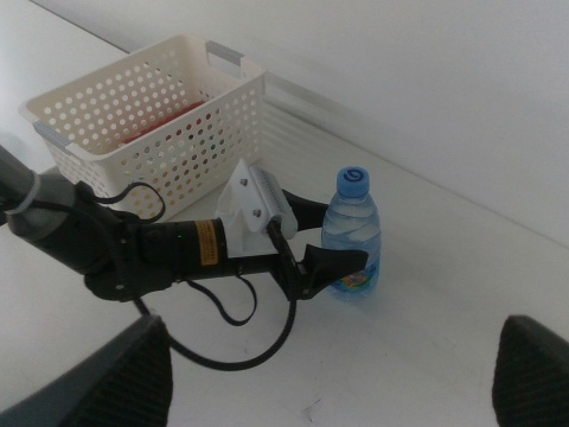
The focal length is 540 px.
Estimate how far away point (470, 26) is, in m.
0.58
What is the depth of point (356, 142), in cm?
81.7
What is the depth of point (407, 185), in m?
0.78
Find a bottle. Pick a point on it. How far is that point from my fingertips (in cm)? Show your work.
Where the fingertips would meet: at (334, 356), depth ≈ 11.9 cm
Bottle: at (351, 239), depth ≈ 52.3 cm
Forward = object depth − fingertip depth = 52.3 − 11.9 = 40.4 cm
Right of the fingertips ≈ 3.9 cm
Down from the fingertips ≈ -0.6 cm
Total distance = √(forward² + right² + down²) = √(40.4² + 3.9² + (-0.6)²) = 40.6 cm
